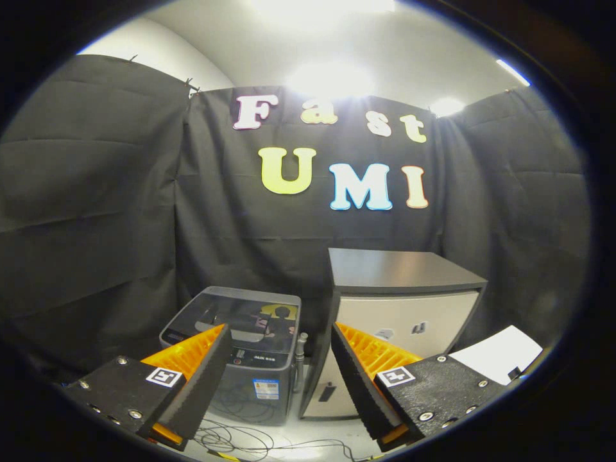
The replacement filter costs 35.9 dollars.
Q: What depth would a depth sensor at the camera report for the small cabinet at x=397, y=321, in centimetres? Roughly is fine. Leave out the unit.
A: 37
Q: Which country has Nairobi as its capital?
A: Nairobi is the capital of Kenya.
Q: closest to cam between pixel x=450, y=284 and pixel x=248, y=192?
A: pixel x=450, y=284
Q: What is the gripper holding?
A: Nothing, it's empty.
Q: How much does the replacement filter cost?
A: The replacement filter costs 35.9 dollars.
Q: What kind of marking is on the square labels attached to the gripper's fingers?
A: They have black-and-white square marker patterns, like fiducial tags.
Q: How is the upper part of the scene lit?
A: It is lit by bright ceiling lights that look washed out with glare.
